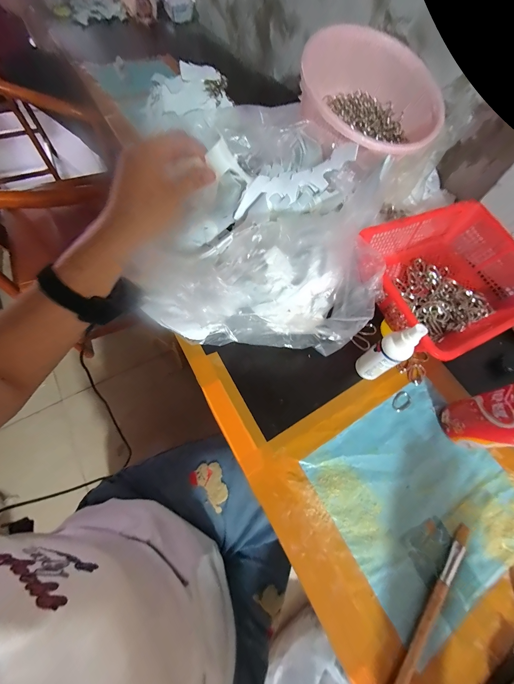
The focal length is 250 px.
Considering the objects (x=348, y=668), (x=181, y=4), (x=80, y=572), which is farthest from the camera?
(x=181, y=4)

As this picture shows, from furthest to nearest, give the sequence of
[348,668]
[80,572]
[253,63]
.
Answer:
[253,63]
[348,668]
[80,572]

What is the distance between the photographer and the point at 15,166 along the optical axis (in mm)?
1559

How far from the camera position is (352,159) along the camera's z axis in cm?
39.8

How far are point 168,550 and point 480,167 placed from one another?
0.88 meters

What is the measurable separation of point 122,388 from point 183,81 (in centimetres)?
100.0

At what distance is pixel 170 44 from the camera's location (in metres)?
1.06

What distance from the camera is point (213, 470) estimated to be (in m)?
0.42

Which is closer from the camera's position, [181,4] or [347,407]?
[347,407]

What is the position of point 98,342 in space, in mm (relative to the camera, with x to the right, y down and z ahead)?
(-672, 2, 1080)

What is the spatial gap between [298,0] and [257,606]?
141.0 cm

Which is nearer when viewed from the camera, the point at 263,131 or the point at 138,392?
the point at 263,131

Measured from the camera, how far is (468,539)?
0.30 meters

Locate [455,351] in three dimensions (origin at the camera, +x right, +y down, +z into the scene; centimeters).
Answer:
(26.9, 1.3, 34.4)

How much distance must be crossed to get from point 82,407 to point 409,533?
1137 millimetres

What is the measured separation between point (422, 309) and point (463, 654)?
42.4 cm

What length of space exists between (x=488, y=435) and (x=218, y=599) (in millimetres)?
399

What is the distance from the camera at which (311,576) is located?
0.938 ft

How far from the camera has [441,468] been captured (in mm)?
341

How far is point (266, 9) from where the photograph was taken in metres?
0.77

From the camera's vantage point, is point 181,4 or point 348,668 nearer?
point 348,668

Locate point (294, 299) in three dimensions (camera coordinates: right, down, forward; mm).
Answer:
(58, -66, 398)

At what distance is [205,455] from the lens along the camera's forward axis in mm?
451
